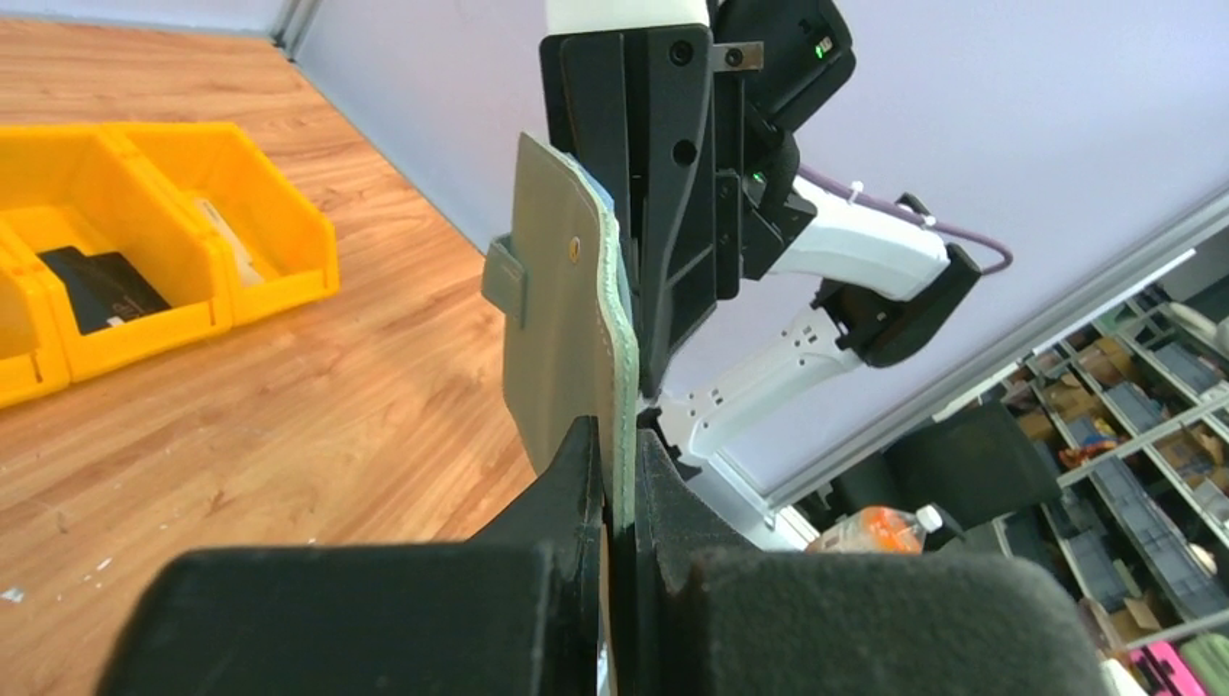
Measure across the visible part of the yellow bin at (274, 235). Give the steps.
Actual size ≈ 18.4 cm
Edges: (187, 124), (302, 302)
Size in pixels = √((302 − 187)² + (302 − 124)²) = 212 px
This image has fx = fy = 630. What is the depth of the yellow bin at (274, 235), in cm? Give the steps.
Depth = focal length × actual size / size in pixels = 630 × 18.4 / 212 = 54.7 cm
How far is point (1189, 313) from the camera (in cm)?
463.2
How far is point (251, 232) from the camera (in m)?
0.609
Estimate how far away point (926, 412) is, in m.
0.857
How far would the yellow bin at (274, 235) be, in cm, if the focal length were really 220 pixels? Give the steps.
Depth = focal length × actual size / size in pixels = 220 × 18.4 / 212 = 19.1 cm
